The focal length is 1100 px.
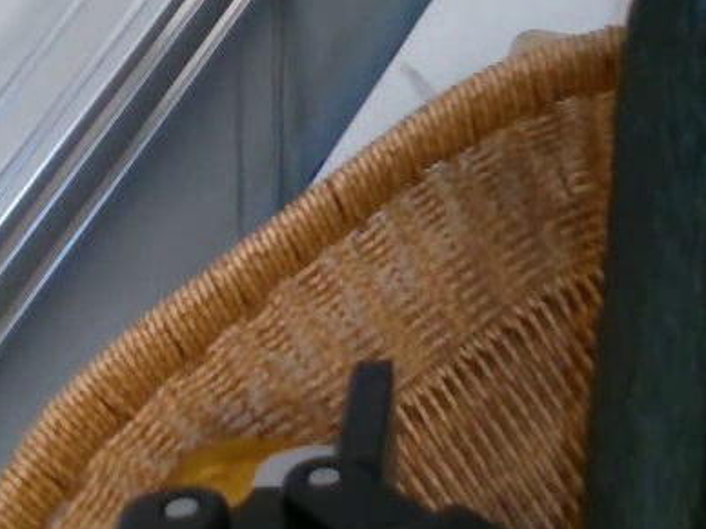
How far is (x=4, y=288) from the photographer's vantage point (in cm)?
52.4

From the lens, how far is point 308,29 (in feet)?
2.464

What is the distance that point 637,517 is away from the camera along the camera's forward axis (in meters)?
0.290

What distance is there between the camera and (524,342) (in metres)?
0.373

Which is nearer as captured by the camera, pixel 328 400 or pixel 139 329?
pixel 139 329

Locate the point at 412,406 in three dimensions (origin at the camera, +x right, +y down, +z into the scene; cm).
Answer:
(2.0, 4.8, 37.7)

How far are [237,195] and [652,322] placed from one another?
1.701 feet

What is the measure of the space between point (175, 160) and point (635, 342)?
46.0 centimetres

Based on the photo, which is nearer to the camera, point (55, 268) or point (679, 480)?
point (679, 480)

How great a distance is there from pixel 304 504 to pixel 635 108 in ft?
0.665

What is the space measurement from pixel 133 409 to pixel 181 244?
1.329 feet

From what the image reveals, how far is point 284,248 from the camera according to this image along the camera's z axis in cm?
34.4

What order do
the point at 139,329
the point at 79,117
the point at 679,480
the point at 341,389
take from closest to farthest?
the point at 679,480 < the point at 139,329 < the point at 341,389 < the point at 79,117

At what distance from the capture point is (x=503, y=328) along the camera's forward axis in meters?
0.376

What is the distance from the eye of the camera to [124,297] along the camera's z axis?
0.721 m

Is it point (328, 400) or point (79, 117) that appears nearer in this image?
point (328, 400)

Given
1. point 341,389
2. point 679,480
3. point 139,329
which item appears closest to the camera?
point 679,480

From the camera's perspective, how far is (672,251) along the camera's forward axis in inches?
11.47

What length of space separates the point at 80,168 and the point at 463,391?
23.7 centimetres

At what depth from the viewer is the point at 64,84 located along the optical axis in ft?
1.733

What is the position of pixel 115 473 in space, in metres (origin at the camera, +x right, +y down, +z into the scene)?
(-0.074, 0.065, 0.357)

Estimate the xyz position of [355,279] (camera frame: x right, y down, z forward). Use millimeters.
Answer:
(1, 5, 365)

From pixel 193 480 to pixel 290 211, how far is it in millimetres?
87
